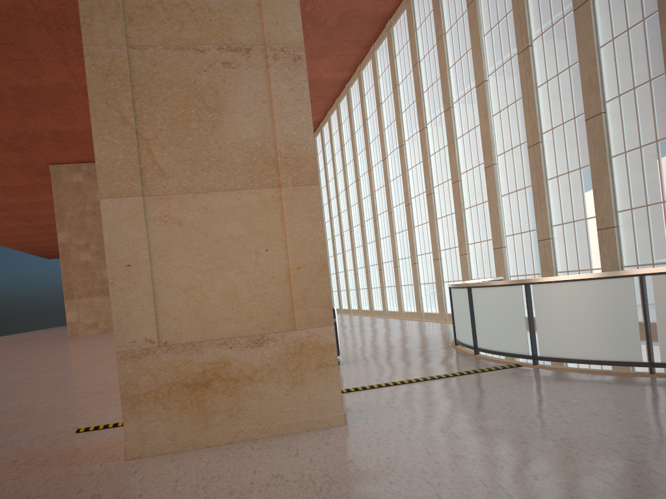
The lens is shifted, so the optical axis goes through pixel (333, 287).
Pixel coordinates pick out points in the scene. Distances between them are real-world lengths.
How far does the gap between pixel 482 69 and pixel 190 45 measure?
18942 mm

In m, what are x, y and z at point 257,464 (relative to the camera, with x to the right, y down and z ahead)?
(-0.89, 2.11, 6.84)

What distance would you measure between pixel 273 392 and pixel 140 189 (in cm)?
335

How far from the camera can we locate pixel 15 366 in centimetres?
2647

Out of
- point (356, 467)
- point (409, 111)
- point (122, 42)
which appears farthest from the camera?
point (409, 111)

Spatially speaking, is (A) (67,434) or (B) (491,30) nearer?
(A) (67,434)

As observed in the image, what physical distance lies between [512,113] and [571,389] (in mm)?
16159

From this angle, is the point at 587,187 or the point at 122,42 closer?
the point at 122,42

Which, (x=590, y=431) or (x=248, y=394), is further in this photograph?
(x=248, y=394)

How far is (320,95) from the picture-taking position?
150 feet

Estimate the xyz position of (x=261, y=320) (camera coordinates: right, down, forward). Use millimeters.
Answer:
(-1021, 475, 8173)

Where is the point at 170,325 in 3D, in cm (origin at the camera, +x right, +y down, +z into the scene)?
(-224, 53, 790)

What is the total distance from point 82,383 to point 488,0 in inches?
823

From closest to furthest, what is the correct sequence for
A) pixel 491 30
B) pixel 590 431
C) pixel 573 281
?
pixel 590 431
pixel 573 281
pixel 491 30

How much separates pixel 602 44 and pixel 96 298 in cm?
5261

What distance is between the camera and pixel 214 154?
26.5ft

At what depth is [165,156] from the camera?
7944mm

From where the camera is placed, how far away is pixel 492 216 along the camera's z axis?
80.7 ft

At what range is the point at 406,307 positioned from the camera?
3640cm

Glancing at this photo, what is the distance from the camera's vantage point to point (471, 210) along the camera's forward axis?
26618mm

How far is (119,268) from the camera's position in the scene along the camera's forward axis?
25.4ft

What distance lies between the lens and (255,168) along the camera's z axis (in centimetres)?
822

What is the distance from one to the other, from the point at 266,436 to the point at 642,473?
4717 mm
